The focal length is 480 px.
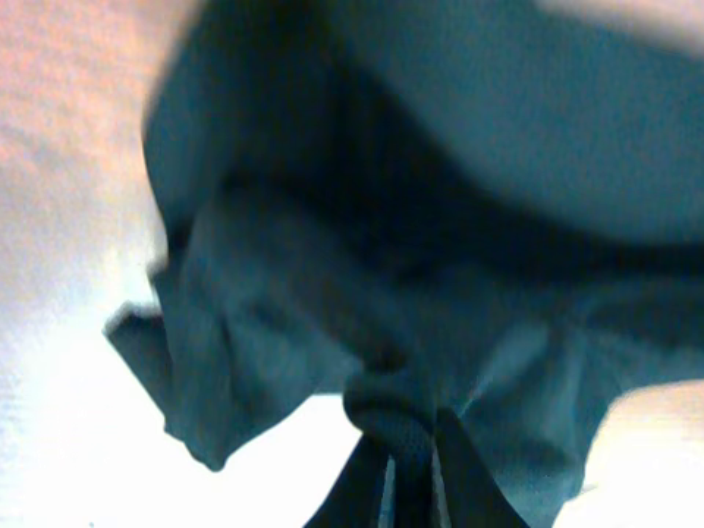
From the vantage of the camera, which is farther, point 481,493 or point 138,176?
point 138,176

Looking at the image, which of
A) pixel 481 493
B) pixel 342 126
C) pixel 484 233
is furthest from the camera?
pixel 484 233

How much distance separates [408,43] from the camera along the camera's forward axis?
0.269m

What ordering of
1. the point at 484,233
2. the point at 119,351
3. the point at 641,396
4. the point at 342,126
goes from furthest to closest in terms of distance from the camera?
the point at 641,396 > the point at 484,233 > the point at 342,126 > the point at 119,351

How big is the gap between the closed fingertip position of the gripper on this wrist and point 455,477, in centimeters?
2.6

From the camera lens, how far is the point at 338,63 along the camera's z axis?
26.4cm

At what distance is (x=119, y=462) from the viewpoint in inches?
10.22

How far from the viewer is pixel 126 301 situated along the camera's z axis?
25.3cm

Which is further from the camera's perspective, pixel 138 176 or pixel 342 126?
pixel 342 126

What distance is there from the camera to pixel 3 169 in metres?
0.237

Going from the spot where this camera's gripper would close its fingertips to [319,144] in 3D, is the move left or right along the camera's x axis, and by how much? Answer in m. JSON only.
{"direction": "left", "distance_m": 0.027}

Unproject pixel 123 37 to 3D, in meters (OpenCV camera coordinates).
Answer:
(-0.110, -0.110, 0.242)

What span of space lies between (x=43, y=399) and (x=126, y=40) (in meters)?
0.180

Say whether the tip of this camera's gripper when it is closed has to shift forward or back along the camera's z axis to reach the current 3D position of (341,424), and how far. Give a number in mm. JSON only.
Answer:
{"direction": "forward", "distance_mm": 189}

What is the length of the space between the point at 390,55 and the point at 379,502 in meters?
0.253

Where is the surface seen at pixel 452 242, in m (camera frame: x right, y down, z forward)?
(0.063, -0.013, 0.291)

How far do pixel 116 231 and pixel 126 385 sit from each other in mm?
79

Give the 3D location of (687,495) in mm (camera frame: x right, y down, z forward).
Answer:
(270, 187, 353)

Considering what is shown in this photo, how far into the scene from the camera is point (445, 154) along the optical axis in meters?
0.284

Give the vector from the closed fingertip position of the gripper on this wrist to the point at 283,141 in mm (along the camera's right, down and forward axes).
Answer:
(-46, -100, 169)

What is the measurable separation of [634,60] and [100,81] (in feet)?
1.051

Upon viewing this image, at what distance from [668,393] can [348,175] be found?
294 mm

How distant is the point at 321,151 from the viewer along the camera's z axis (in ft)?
0.886

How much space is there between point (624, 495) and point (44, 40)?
0.458 meters

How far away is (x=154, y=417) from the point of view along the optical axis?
261 millimetres

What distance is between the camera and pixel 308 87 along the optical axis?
26.3 cm
